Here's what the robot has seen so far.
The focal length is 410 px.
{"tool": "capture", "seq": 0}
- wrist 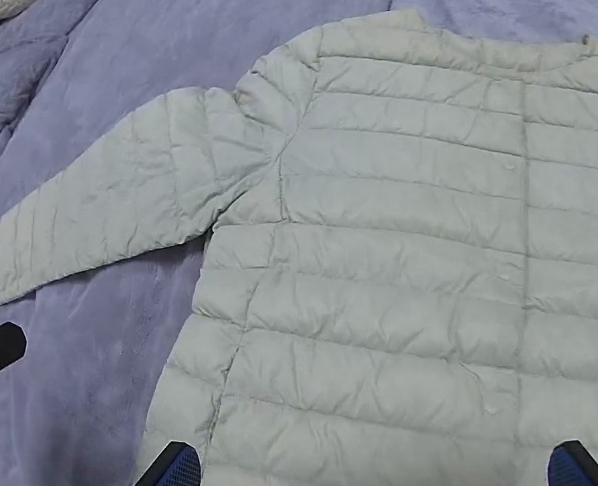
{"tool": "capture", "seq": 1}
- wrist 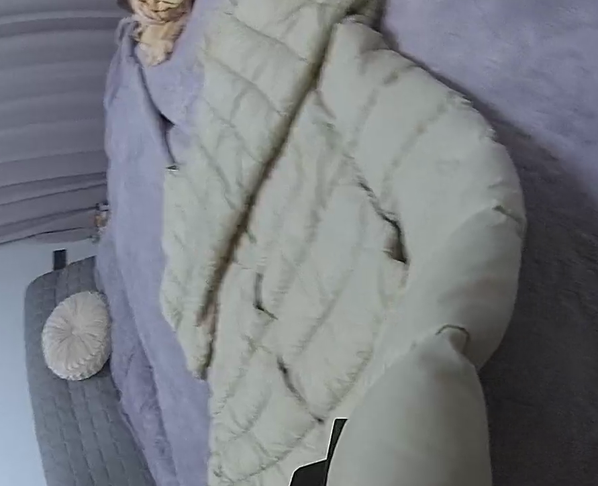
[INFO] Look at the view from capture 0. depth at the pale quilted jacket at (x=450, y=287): 9.2 inches
